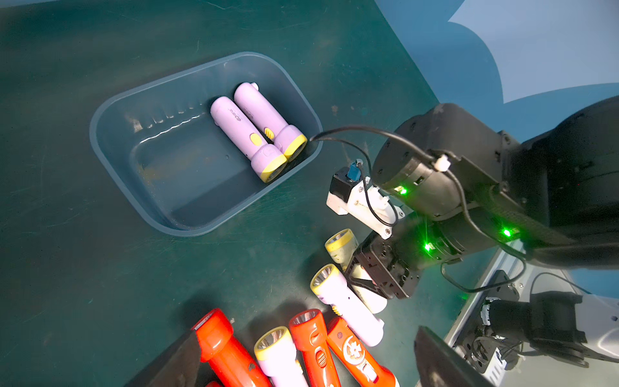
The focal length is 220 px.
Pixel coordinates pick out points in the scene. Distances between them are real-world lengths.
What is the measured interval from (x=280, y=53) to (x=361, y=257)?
1.182 feet

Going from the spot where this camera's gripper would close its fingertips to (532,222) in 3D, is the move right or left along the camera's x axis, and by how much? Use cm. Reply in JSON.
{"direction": "right", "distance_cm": 13.7}

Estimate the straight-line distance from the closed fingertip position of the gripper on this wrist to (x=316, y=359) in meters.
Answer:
0.206

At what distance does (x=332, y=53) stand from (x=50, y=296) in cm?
53.5

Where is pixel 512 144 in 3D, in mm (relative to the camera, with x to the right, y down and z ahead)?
(145, -41, 152)

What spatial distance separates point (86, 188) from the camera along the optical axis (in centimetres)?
24.9

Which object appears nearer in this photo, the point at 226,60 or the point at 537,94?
the point at 226,60

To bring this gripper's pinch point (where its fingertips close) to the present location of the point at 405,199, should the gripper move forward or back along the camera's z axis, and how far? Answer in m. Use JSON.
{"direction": "forward", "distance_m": 0.071}

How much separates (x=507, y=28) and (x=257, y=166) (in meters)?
0.547

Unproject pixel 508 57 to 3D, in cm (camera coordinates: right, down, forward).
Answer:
(40.8, -28.1, 43.5)

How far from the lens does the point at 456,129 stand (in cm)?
14.1

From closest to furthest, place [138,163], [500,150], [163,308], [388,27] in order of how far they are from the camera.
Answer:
[500,150] < [163,308] < [138,163] < [388,27]

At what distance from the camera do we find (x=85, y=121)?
0.864 ft

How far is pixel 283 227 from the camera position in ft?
1.054

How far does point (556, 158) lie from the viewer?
141 millimetres

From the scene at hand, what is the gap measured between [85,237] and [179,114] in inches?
6.72

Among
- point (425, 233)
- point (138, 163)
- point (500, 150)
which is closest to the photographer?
point (500, 150)

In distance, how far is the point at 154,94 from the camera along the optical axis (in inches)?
9.64

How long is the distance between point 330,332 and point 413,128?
24.7 centimetres

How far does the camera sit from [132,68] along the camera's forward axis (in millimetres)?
295

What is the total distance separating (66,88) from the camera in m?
0.264

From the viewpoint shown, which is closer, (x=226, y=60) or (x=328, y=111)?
(x=226, y=60)

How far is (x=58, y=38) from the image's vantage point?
0.895 feet

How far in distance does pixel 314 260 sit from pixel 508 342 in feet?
1.326

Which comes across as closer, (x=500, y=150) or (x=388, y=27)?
(x=500, y=150)

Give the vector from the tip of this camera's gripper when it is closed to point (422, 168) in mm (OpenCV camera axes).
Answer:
(78, -74, 49)

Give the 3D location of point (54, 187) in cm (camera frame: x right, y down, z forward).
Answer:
(-27.9, -2.1, 24.0)
